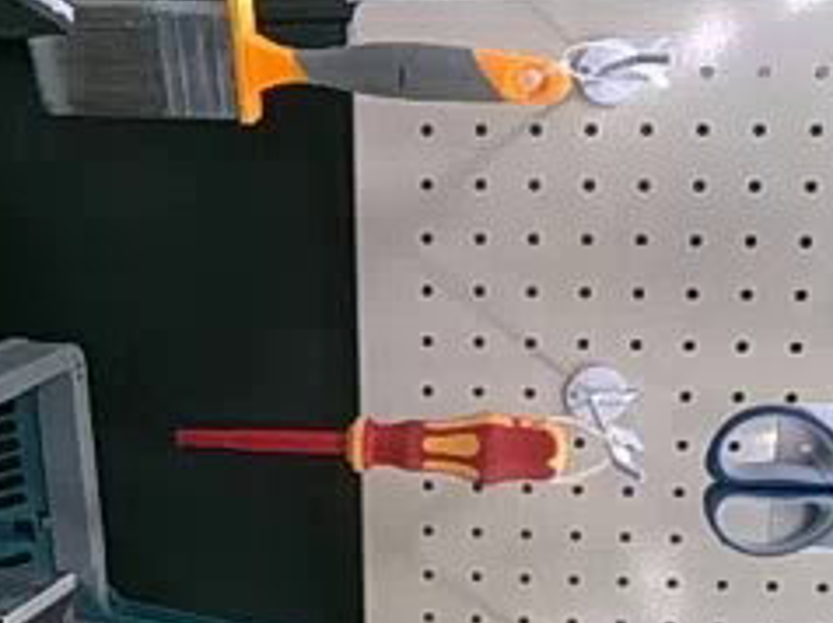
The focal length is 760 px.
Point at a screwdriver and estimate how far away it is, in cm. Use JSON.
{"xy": [491, 449], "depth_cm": 34.5}
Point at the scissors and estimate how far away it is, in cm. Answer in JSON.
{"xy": [792, 477], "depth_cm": 34.3}
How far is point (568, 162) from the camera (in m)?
0.404
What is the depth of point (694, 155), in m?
0.399
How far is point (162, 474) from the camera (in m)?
0.482
